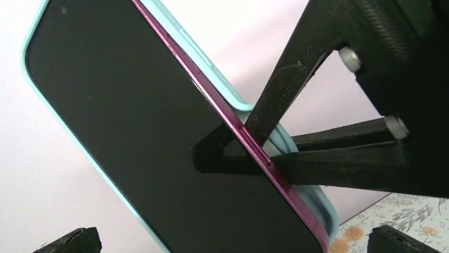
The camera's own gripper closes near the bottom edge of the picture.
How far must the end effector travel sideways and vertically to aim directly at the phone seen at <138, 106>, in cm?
3.8 left, 3.5 up

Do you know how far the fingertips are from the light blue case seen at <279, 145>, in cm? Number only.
3.9

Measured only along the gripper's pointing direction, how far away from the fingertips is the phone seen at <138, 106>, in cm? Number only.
3.7

